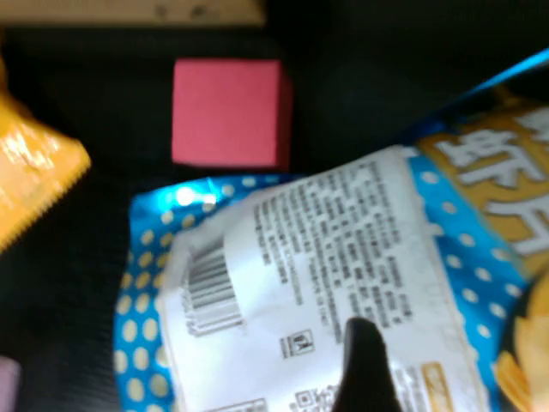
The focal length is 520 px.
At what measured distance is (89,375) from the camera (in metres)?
0.233

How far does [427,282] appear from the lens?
149 millimetres

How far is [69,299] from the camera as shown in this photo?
23.7 centimetres

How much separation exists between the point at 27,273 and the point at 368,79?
176 mm

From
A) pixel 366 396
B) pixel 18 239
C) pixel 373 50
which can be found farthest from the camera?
pixel 18 239

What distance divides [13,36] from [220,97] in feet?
0.396

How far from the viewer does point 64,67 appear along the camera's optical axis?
24.2 cm

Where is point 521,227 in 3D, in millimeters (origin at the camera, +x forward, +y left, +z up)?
(150, -71, -3)

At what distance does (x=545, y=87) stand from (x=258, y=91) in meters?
0.112

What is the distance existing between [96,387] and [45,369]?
0.082 feet

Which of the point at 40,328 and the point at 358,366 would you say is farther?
the point at 40,328

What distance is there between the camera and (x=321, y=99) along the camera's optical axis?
220mm

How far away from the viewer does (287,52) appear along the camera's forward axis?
0.224 meters

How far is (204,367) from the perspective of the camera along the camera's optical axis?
16.2 cm

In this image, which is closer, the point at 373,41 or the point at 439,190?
the point at 439,190

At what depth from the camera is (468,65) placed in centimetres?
21.3

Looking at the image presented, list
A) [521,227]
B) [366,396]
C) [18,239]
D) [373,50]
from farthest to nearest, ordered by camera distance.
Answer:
1. [18,239]
2. [373,50]
3. [521,227]
4. [366,396]

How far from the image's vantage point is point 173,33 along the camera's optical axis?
23.4 centimetres

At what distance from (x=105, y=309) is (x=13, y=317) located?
0.045 m

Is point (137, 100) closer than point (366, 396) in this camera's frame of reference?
No

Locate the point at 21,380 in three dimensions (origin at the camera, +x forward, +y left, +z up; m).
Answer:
(0.238, 0.114, -0.074)

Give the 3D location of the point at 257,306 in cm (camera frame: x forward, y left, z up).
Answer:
(16.1, 0.5, -2.8)

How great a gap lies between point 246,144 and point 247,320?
71mm
